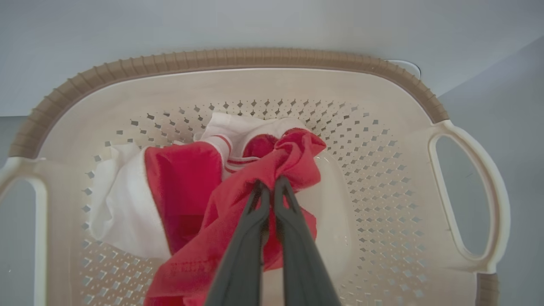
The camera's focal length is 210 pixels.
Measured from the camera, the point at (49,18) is 10.4 cm away.
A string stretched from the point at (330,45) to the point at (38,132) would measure 21.5 cm.
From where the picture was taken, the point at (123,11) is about 10.7 cm away.
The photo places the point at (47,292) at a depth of 13.6 cm.
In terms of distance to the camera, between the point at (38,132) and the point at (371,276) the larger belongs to the point at (371,276).
